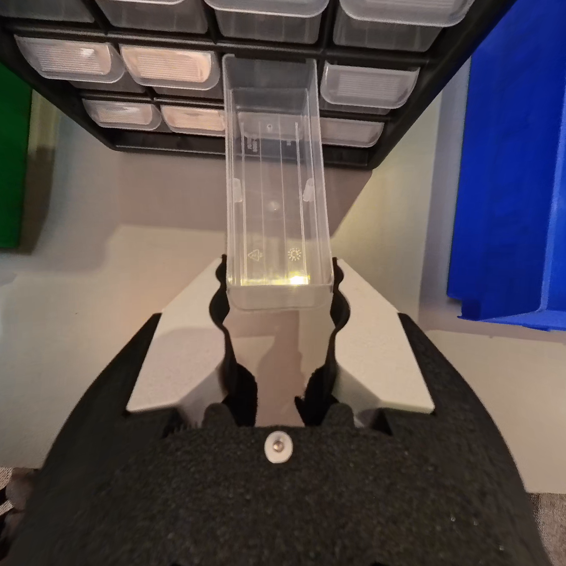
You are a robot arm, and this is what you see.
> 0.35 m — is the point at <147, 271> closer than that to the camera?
Yes
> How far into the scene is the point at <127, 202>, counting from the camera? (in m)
The depth is 0.243 m.
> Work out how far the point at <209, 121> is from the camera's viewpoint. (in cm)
It's roughly 18.9 cm from the lens.
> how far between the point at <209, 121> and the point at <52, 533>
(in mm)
They're about 228 mm apart.
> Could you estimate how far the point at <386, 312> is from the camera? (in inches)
3.6 in or so.
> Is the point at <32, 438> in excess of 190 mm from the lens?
Yes
